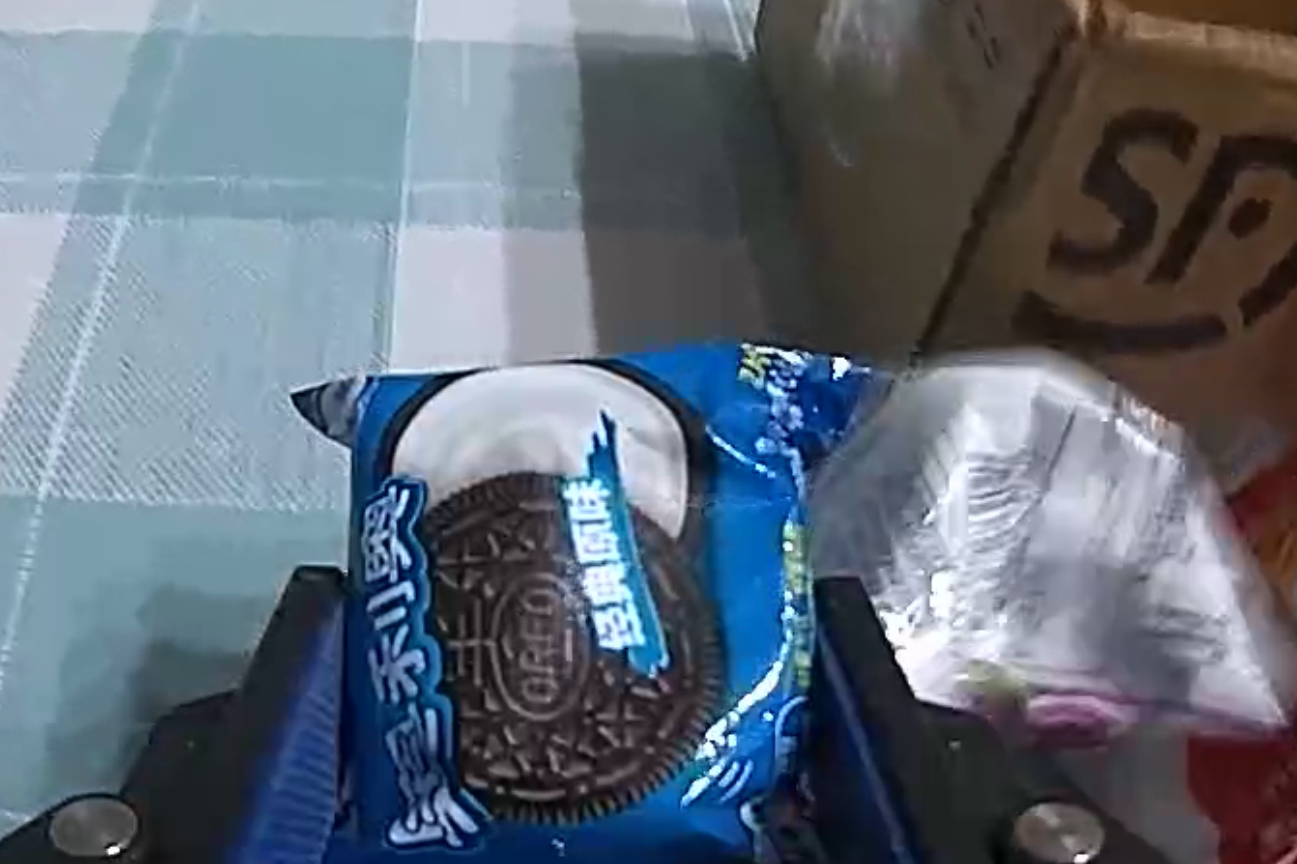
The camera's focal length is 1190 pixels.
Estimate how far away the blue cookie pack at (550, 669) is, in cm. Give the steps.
Real size ≈ 4.2 cm
Edges: (348, 669), (808, 669)
Apparent size = 808 - 348 = 460 px
Depth = focal length * real size / apparent size = 1190 * 4.2 / 460 = 10.9 cm
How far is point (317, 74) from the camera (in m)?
0.30
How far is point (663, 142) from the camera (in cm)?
29.2
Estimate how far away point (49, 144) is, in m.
0.27
